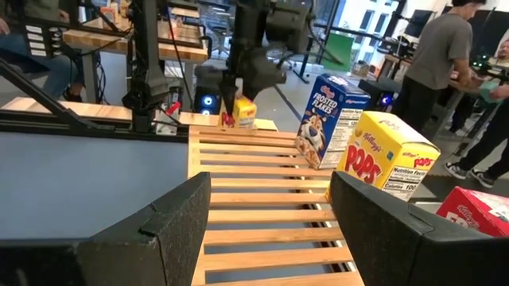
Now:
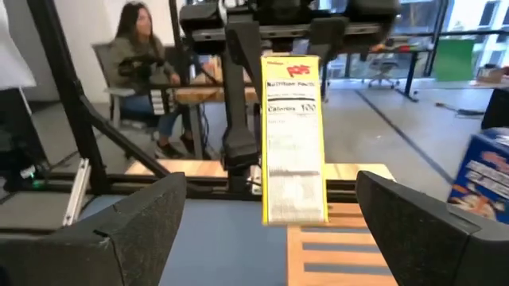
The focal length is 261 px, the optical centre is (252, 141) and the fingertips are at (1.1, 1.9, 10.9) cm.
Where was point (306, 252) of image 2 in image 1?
[203, 154]
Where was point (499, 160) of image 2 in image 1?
[328, 91]
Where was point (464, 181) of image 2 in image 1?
[311, 107]
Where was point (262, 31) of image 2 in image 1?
out of view
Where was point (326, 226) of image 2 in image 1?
[219, 141]
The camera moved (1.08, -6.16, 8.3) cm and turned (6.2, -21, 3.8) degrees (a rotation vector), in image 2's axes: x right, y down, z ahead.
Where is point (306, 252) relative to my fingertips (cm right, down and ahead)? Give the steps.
Same point in image 1: (203, 154)
Lens distortion: small
With the camera's turn undone = (203, 154) rotated by (-6.2, 21, -3.8) degrees = (302, 183)
Parallax in y = 183 - 252 = -69 px
Pixels from centre = 183 - 141 = 42 px
Depth = (focal length * move down - pixels from centre * move ahead) / parallax = (261 * (-6.16) - 42 * 8.3) / (-69) = (-1607.76 - 348.6) / (-69) = -1956.36 / (-69) = 28.4 cm
Right of the camera ≈ 6.0 cm
Down from the camera ≈ 12.2 cm
Offset = (right, down, depth) - fingertips = (6.0, 12.2, 28.4) - (1.1, 1.9, 10.9) = (4.9, 10.3, 17.5) cm
Would the fingertips close on that exact spot? no
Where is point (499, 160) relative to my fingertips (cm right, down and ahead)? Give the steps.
Same point in image 1: (328, 91)
Lens distortion: small
With the camera's turn undone = (328, 91) rotated by (-6.2, 21, -3.8) degrees = (444, 104)
Parallax in y = 104 - 160 = -56 px
Pixels from centre = 104 - 141 = -37 px
Depth = (focal length * move down - pixels from centre * move ahead) / parallax = (261 * (-6.16) - (-37) * 8.3) / (-56) = (-1607.76 - (-307.1)) / (-56) = -1300.66 / (-56) = 23.2 cm
Right of the camera ≈ 22.3 cm
Down from the camera ≈ 1.7 cm
Offset = (right, down, depth) - fingertips = (22.3, 1.7, 23.2) - (1.1, 1.9, 10.9) = (21.2, -0.2, 12.3) cm
Would the fingertips close on that exact spot? no
